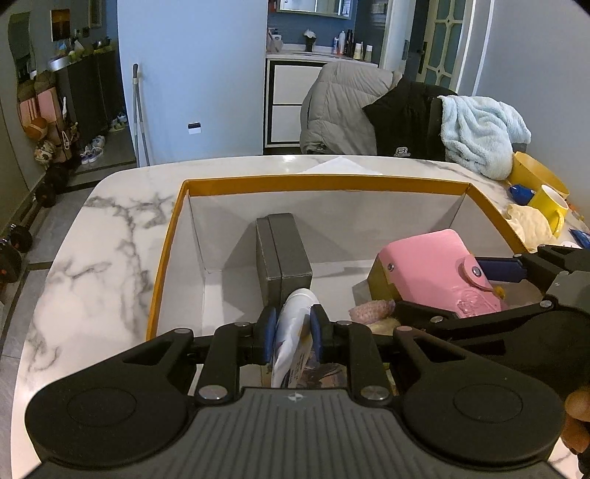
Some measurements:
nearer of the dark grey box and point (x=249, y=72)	the dark grey box
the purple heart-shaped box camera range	not in view
